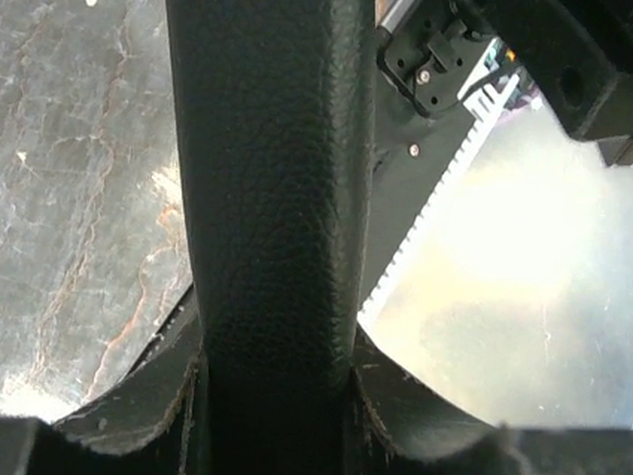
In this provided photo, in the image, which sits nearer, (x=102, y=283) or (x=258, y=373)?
(x=258, y=373)

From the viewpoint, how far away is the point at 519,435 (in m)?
0.034

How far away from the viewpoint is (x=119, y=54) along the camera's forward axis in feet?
1.108

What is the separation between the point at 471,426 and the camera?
0.076 m

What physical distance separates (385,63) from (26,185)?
0.255 m

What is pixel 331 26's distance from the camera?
0.080 meters

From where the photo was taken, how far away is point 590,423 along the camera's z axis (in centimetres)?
57.1

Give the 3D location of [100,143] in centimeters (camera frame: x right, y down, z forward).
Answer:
(-12.7, -5.5, 33.5)

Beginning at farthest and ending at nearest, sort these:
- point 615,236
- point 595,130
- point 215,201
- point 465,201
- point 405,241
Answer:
point 615,236 > point 465,201 > point 405,241 > point 595,130 > point 215,201

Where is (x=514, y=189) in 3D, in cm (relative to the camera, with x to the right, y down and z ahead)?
(16.8, -4.0, 50.4)

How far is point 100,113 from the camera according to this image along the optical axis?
1.097 feet

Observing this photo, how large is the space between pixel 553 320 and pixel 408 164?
0.215m

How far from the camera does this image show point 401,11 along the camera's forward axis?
1.423 ft

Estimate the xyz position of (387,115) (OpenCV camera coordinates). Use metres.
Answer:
(0.052, -0.089, 0.428)

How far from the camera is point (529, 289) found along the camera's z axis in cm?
51.8

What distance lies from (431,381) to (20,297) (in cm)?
31.0

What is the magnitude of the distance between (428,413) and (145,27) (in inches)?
12.84

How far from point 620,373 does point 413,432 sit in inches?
23.79

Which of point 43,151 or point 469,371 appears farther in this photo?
point 469,371

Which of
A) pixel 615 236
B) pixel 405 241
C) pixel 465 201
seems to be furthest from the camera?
pixel 615 236

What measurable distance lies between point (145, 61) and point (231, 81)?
291 millimetres

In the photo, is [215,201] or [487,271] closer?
[215,201]

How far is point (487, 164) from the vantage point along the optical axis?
0.487 meters
